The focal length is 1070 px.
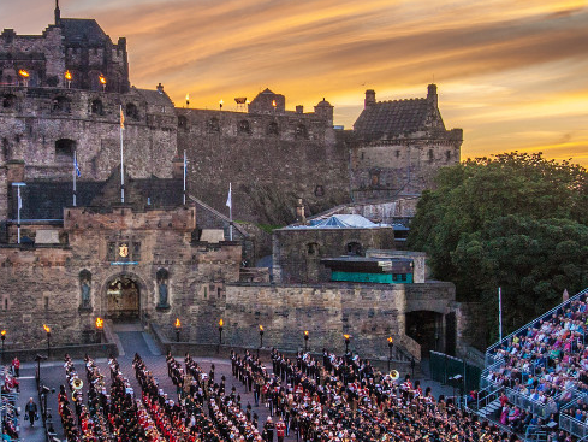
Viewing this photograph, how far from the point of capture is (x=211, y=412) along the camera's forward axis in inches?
1416

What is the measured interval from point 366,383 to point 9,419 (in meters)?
13.6

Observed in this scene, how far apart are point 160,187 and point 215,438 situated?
33312 millimetres

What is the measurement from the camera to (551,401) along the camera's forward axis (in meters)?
37.0

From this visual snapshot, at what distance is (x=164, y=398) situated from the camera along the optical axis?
37156mm

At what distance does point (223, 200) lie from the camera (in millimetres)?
73604

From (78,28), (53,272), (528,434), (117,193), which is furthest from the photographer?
(78,28)

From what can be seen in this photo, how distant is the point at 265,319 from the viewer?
173ft

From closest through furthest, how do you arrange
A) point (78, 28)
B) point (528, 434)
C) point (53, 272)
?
point (528, 434), point (53, 272), point (78, 28)

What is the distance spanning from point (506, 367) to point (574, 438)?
7402 millimetres

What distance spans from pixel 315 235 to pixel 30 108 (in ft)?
60.5

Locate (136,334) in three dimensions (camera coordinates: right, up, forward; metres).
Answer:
(-7.60, -5.47, 51.36)

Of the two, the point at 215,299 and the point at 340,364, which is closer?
the point at 340,364

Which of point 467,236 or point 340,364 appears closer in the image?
point 340,364

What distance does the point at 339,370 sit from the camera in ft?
141

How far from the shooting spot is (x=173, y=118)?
72.8 meters

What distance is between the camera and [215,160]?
2993 inches

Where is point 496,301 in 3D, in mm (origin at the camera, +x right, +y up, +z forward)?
(9880, -4005, 54537)

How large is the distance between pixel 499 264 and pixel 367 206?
2024 cm

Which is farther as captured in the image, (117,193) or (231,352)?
(117,193)

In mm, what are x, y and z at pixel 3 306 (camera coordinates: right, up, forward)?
(-14222, -4169, 51330)

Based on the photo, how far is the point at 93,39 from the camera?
73791 millimetres

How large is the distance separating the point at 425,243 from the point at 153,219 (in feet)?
59.3
